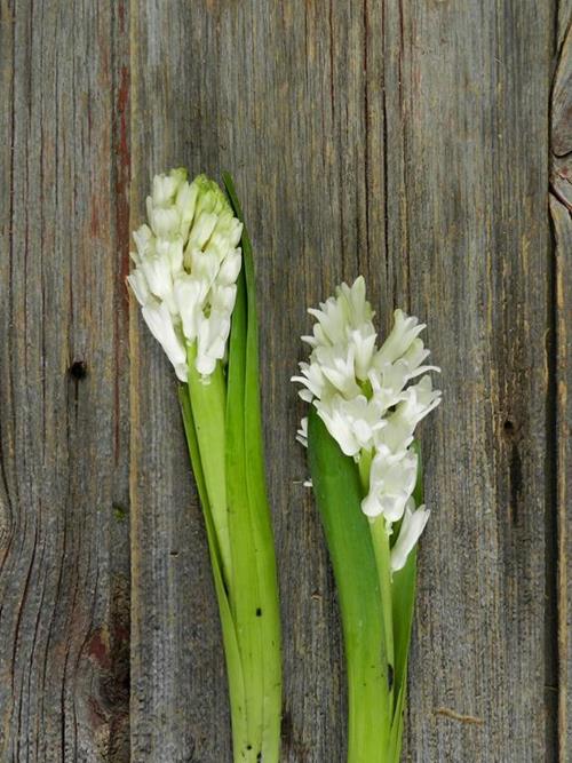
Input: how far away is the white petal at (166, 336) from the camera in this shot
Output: About 51.8 cm
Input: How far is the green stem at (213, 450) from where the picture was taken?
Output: About 53.1 cm
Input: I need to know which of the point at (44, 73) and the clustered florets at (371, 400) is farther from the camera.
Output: The point at (44, 73)
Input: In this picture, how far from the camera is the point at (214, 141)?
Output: About 57.1 cm
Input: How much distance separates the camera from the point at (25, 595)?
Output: About 56.5 cm
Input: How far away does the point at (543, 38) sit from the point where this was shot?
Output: About 57.7 cm
